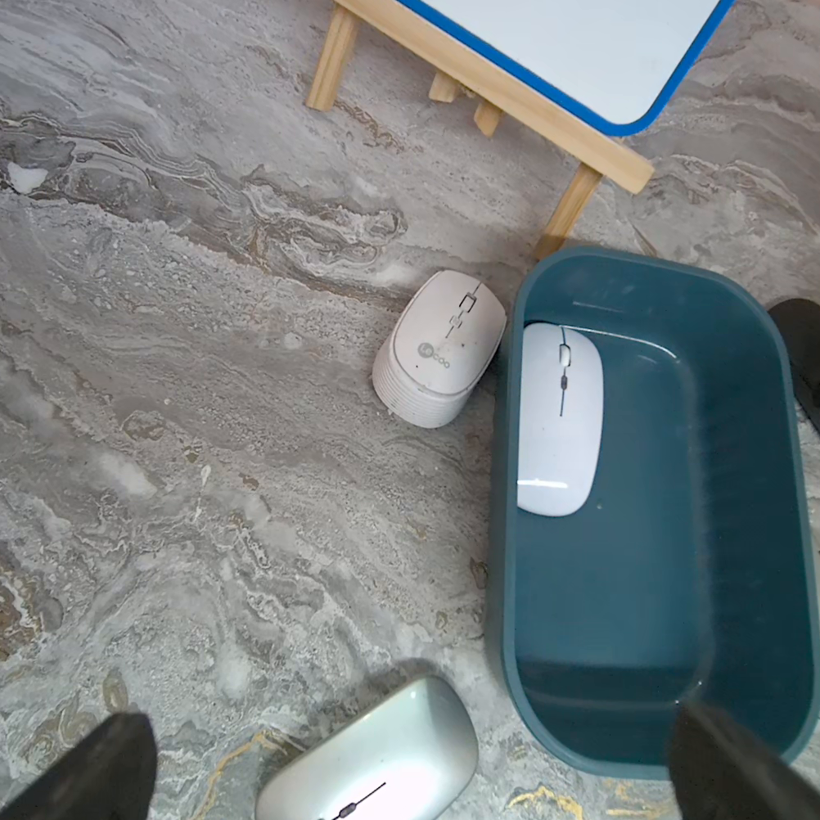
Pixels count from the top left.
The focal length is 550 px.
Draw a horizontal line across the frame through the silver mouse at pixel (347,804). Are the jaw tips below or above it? Above.
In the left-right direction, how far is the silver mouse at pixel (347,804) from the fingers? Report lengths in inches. Left by 1.2in.
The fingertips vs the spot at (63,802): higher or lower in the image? Higher.
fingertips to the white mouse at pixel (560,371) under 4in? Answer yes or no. No.
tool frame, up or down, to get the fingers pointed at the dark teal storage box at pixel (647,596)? Down.
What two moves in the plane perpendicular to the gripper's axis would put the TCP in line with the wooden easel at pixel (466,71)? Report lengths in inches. Right by 1.1in / up by 4.2in.
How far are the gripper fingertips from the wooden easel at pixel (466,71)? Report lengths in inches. Approx. 11.6in.
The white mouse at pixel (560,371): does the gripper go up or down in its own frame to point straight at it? Down.
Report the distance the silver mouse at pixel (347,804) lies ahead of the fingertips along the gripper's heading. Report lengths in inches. Approx. 3.5in.
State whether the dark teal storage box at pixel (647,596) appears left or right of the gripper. Right.
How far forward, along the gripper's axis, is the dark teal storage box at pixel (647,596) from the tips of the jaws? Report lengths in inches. Approx. 7.0in.
